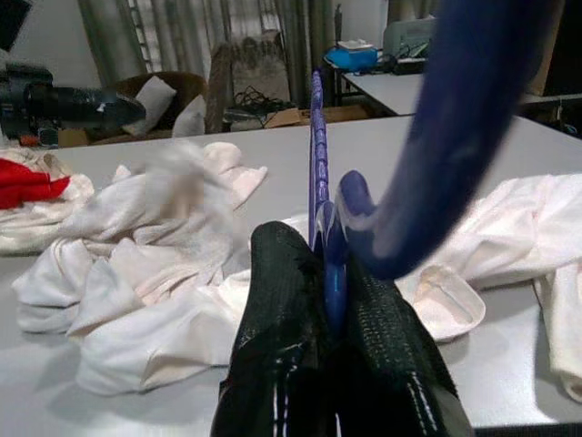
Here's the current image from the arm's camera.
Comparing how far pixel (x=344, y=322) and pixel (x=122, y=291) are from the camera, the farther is pixel (x=122, y=291).
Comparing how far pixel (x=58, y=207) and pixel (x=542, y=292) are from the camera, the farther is pixel (x=58, y=207).
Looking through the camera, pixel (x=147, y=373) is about 23.4 centimetres away.
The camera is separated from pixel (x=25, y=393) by 25.3 centimetres.
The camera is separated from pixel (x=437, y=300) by 26.2 centimetres.
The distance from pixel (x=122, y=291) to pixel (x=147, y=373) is 7.9 centimetres.
